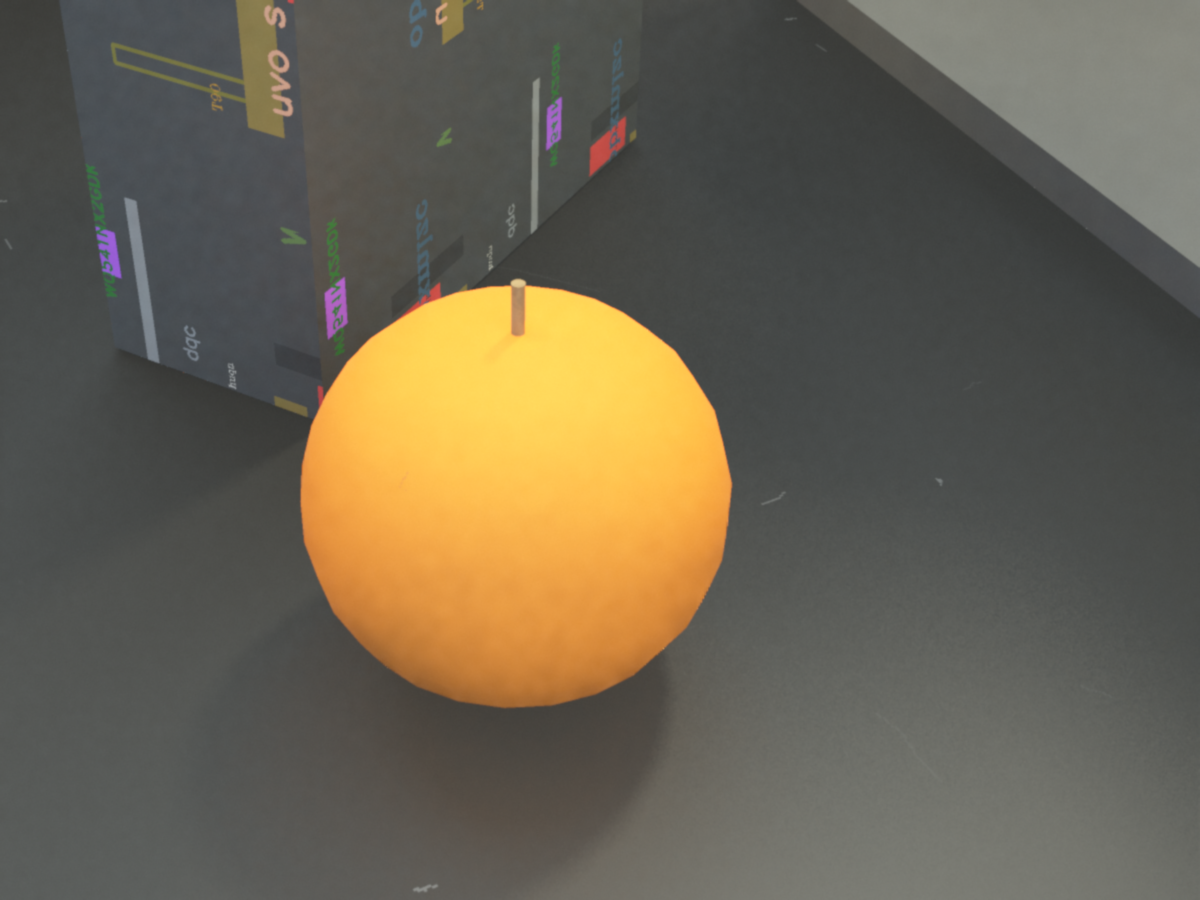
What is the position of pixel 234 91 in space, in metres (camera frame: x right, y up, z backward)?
(-0.075, 0.074, -0.368)

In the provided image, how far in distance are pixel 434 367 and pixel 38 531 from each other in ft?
0.391

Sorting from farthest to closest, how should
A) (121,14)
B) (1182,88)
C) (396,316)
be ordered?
(1182,88) → (396,316) → (121,14)

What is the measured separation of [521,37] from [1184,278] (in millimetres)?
180

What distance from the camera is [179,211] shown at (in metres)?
0.396

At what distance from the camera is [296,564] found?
374mm

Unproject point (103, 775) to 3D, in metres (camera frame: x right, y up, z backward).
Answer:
(-0.091, -0.059, -0.328)

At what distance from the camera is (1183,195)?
0.484m

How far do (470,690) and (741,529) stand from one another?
0.092m

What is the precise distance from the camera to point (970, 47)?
1.813 feet

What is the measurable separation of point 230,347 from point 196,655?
3.45 inches

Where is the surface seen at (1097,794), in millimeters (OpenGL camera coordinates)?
(92, -64, -332)

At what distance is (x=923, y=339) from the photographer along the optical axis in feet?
1.470

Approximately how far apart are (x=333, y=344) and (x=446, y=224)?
4.9 cm

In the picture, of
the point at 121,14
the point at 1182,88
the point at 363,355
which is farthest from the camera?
the point at 1182,88

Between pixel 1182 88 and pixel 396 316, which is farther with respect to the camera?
pixel 1182 88

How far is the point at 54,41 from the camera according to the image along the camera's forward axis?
56.2cm

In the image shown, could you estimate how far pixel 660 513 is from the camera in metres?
0.307

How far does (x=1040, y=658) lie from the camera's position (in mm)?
360

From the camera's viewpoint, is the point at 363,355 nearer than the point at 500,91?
Yes

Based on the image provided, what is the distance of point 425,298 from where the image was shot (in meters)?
0.437

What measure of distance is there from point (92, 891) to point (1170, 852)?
190 millimetres
